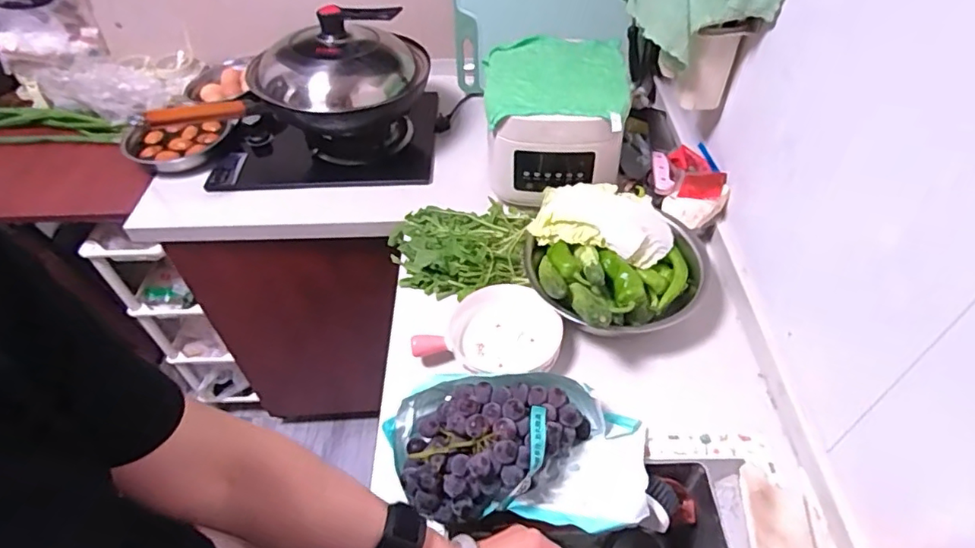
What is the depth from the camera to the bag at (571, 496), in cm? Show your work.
Opposite edges: (379, 429), (647, 484)
Physical span across the view ≈ 31.5 cm
Span in the image = √((647 - 379)² + (484 - 429)²) = 274 px
Focal length ≈ 560 px
Distance = focal length · physical span / span in the image = 560 · 31.5 / 274 = 64.4 cm
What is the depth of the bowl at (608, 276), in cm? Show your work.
Opposite edges: (522, 258), (704, 258)
Physical span across the view ≈ 27.3 cm
Span in the image = 704 - 522 = 182 px
Distance = focal length · physical span / span in the image = 560 · 27.3 / 182 = 84.0 cm
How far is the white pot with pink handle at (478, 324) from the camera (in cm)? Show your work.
Opposite edges: (411, 337), (563, 336)
Physical span across the view ≈ 22.0 cm
Span in the image = √((563 - 411)² + (337 - 336)²) = 152 px
Distance = focal length · physical span / span in the image = 560 · 22.0 / 152 = 81.1 cm
